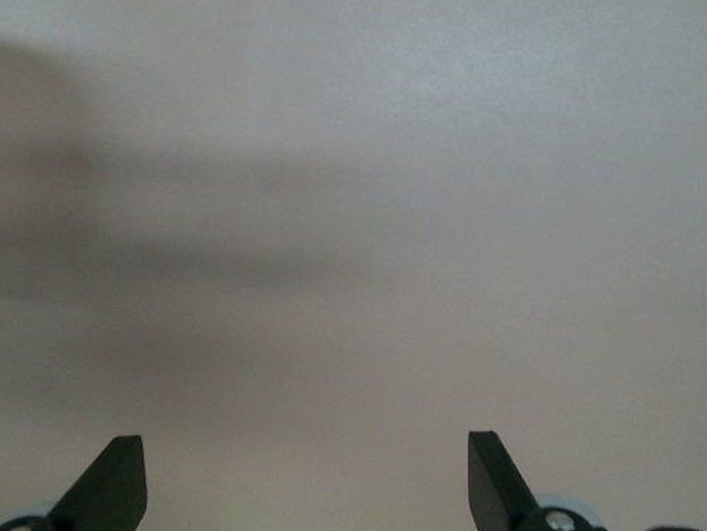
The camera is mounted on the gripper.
Between the spot at (222, 34) and the spot at (310, 116), how far is it? Report lengths in inches. Leave out the unit.
4.4

Range to the spot at (300, 291)? Report lengths in inches. Leave out the unit.
22.6

Which of these is closer to the viewer: the spot at (391, 514) or the spot at (222, 34)?
spot at (222, 34)

How much distance separates the camera from the spot at (564, 205)? Report lengths in inches. Leave out the unit.
21.3

Find the depth of the spot at (310, 116). Report lengths in inches. Leave out the unit.
20.6

Please report the distance between the lens and the spot at (451, 104). Report lengths in inches. Leave out the unit.
20.3

